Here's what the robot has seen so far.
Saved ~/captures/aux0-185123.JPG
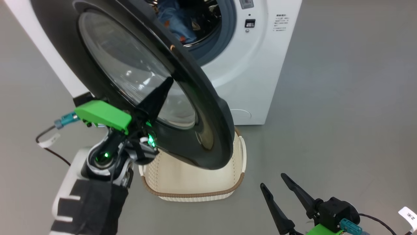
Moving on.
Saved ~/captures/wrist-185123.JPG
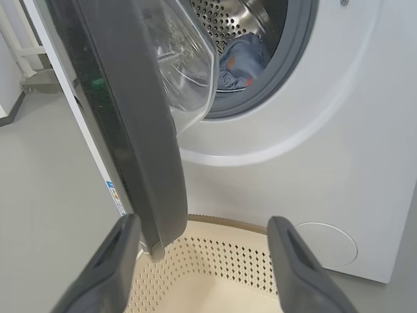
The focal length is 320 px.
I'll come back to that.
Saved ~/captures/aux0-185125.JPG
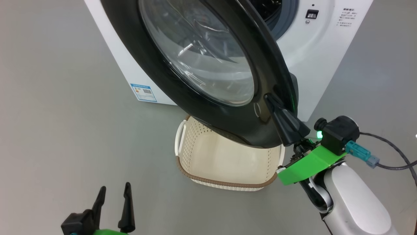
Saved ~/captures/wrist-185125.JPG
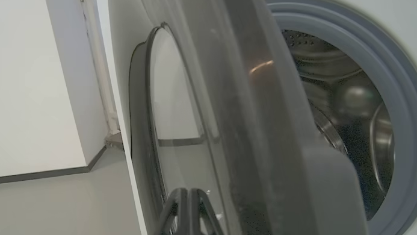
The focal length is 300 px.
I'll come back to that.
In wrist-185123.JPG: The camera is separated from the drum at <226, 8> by 71.5 cm.
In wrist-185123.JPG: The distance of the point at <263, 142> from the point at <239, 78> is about 14.4 cm.
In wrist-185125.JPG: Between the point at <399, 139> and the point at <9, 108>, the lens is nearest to the point at <399, 139>.
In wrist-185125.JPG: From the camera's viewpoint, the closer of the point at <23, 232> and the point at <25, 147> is the point at <23, 232>.
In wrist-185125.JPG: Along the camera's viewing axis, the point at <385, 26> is 25.8 cm out.
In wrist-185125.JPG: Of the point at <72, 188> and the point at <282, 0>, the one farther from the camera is the point at <72, 188>.
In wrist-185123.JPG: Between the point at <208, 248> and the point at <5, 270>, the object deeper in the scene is the point at <5, 270>.
